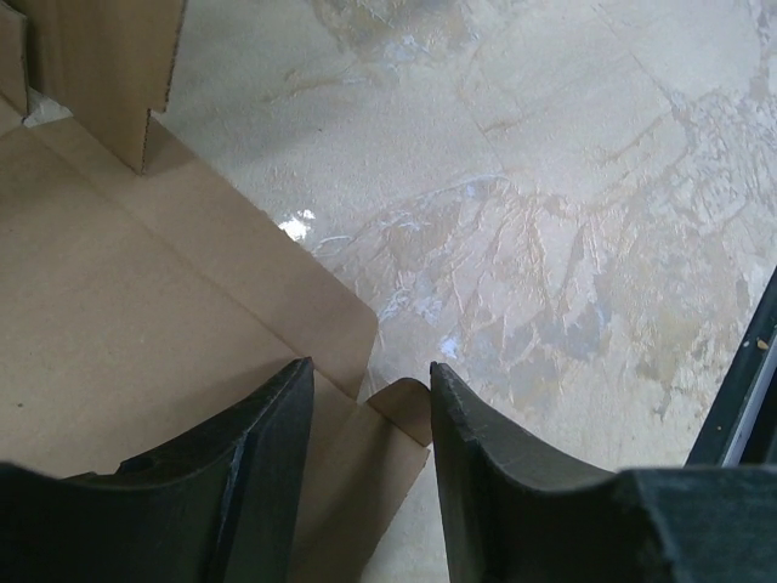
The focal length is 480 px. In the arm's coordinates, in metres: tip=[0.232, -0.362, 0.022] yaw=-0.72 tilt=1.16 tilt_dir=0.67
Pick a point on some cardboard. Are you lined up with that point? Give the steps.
Cardboard: pixel (158, 298)
Where the gripper would land if it went straight down: (355, 378)
Gap right in the image ≈ -0.063 m
Gap up in the image ≈ 0.020 m
Image right, in the arm's axes = (cos(yaw), sin(yaw)) = (cos(-0.72), sin(-0.72)) = (0.752, -0.659)
Image up, in the arm's axes = (-sin(yaw), cos(yaw)) = (0.659, 0.752)
Move = gap right · image right + gap up · image up = -0.063 · (0.752, -0.659) + 0.020 · (0.659, 0.752) = (-0.034, 0.057) m
New position = tip + move = (0.232, -0.362) + (-0.034, 0.057) = (0.198, -0.305) m
Distance to move = √((-0.034)² + 0.057²) = 0.066 m
Lined up (within 0.02 m)? 0.066 ≥ 0.02, so no
